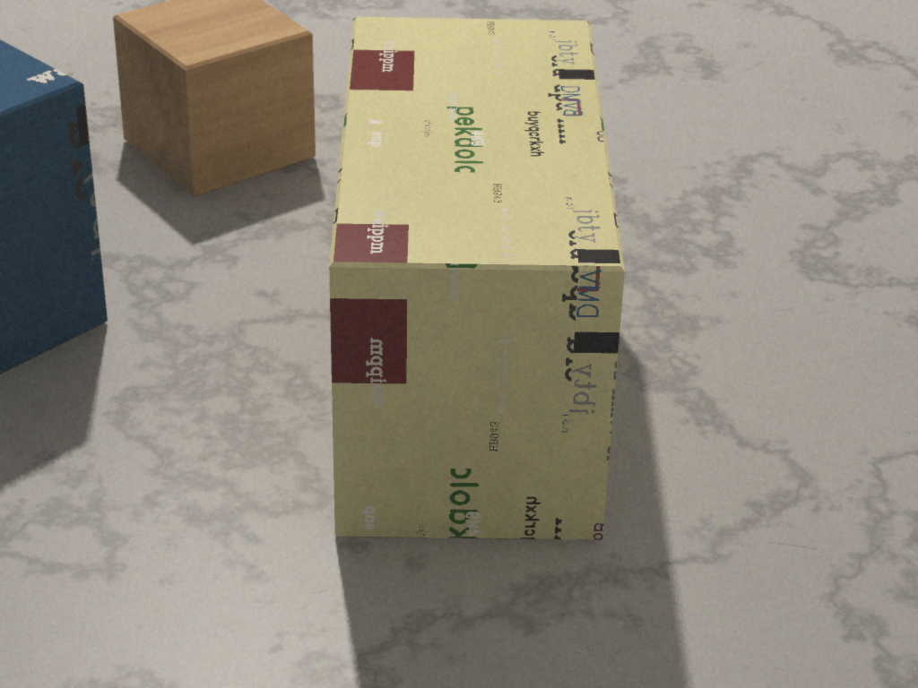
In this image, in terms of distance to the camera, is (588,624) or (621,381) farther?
(621,381)

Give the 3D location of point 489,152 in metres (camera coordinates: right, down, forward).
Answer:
(0.007, -0.043, 0.425)

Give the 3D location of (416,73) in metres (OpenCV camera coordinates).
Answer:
(-0.010, -0.065, 0.457)

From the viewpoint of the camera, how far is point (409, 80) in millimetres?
454

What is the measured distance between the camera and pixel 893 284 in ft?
1.71

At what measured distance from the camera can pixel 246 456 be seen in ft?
1.48

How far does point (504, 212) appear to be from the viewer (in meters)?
0.40

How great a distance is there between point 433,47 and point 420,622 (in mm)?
147

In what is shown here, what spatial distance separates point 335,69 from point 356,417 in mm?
238

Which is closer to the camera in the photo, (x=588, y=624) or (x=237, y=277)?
(x=588, y=624)

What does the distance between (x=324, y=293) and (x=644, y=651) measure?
155mm

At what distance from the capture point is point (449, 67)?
1.508 ft

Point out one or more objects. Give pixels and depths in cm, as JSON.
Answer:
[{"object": "box", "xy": [473, 283], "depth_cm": 38.9}]

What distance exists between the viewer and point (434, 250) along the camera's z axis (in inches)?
15.38

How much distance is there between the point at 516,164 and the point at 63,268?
127mm

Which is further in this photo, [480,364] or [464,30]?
[464,30]

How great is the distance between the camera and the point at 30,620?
40.4 cm

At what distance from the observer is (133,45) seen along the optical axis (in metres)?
0.55
